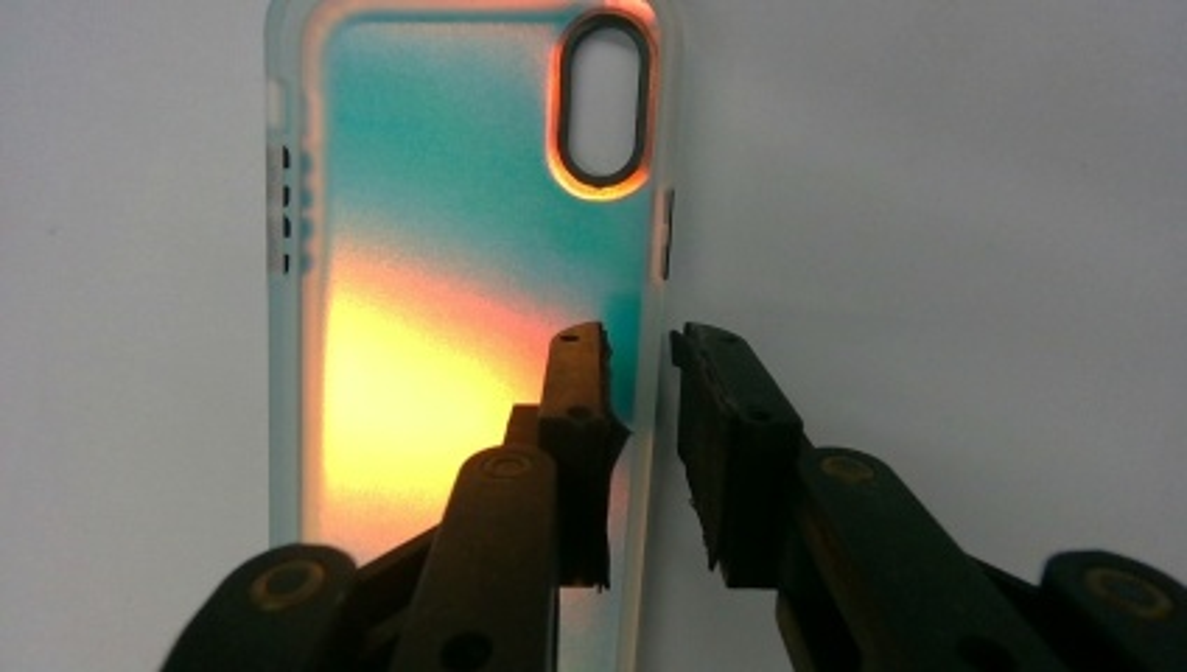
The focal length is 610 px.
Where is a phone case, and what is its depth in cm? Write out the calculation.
Location: (454, 245)
Edge pixels: (270, 334), (659, 334)
Apparent size = 659 − 270 = 389 px
Physical size ≈ 7.8 cm
Distance from the camera = focal length × physical size / apparent size = 610 × 7.8 / 389 = 12.2 cm
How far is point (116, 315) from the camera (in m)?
0.126
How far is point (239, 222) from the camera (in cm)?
12.1
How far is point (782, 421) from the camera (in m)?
0.069
